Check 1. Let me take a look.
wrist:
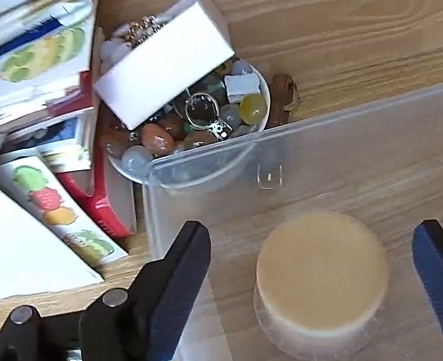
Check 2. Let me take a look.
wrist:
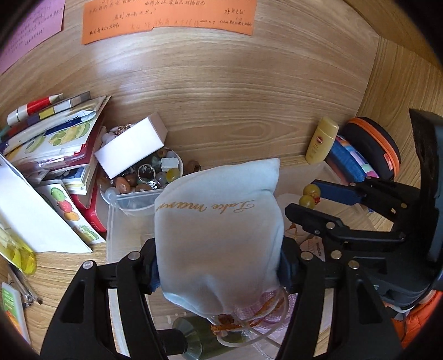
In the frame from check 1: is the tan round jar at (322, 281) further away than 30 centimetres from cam No
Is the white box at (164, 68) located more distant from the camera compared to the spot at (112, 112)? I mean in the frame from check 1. No
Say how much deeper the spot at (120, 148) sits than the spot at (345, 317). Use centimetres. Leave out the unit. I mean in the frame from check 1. 7.6
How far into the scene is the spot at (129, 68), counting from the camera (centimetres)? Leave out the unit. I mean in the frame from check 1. 16.8
